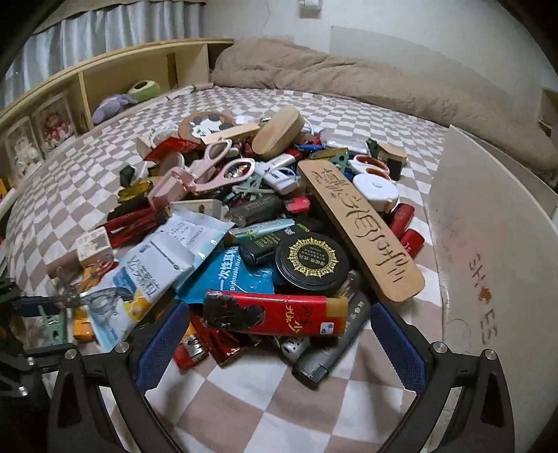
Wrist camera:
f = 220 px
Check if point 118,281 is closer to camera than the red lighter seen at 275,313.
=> Nope
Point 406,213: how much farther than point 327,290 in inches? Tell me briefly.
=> 3.4 inches behind.
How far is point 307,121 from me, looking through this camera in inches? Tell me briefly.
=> 18.0 inches.
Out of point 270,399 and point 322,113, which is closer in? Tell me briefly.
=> Point 270,399 is closer to the camera.
